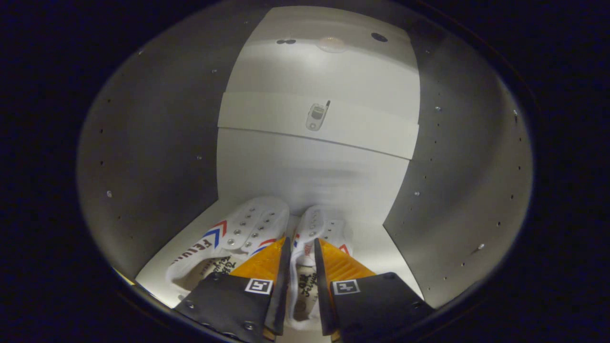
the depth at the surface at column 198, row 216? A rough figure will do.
0.20m
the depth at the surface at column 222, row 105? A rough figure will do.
0.20m
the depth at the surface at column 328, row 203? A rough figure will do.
0.26m
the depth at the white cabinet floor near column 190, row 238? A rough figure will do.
0.15m
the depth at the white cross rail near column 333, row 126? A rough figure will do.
0.21m
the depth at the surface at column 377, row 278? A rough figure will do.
0.06m
